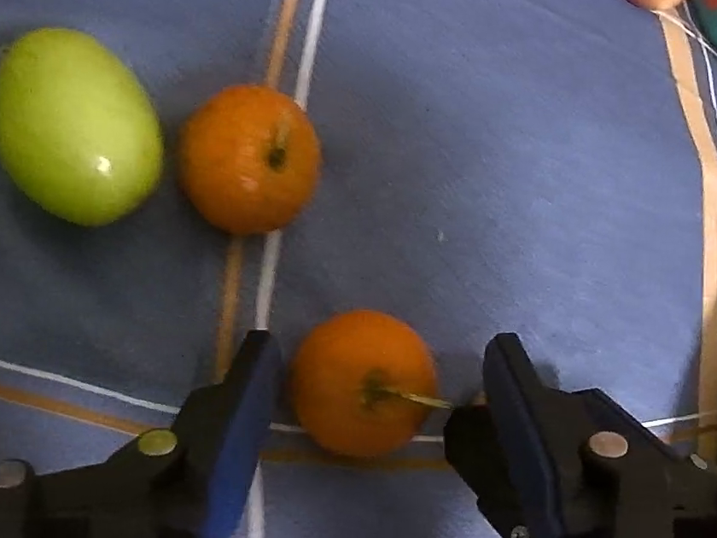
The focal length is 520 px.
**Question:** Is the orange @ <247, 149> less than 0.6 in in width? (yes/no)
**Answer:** No.

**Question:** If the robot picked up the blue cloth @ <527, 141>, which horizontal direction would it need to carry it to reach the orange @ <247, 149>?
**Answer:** Left.

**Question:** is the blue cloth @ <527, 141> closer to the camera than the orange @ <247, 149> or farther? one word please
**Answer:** Farther.

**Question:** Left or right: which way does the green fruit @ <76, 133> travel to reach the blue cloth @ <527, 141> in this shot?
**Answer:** Right.

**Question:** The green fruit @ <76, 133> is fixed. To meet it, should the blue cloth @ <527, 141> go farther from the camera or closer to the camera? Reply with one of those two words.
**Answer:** Closer.

